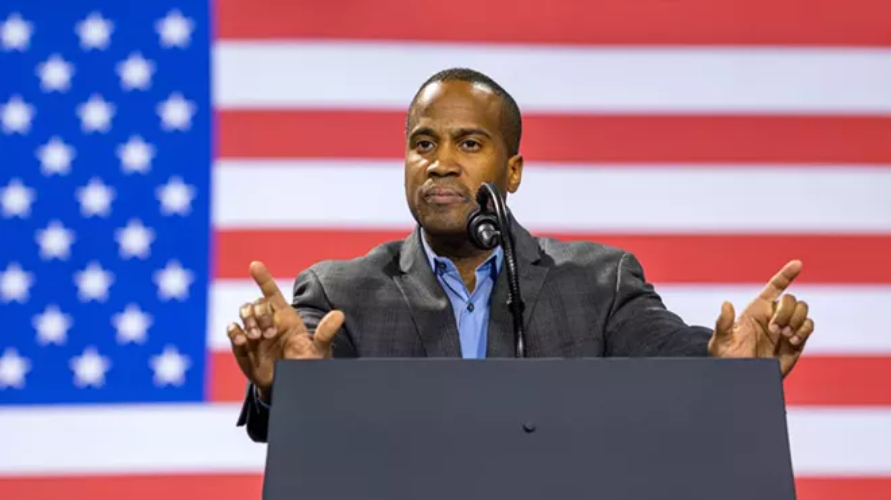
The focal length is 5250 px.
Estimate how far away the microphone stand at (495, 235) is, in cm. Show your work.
Opposite edges: (490, 183), (516, 357)
Actual size ≈ 23.0 cm
Size in the image = √((516 - 490)² + (357 - 183)²) = 176 px
Depth = focal length × actual size / size in the image = 5250 × 23.0 / 176 = 686.1 cm
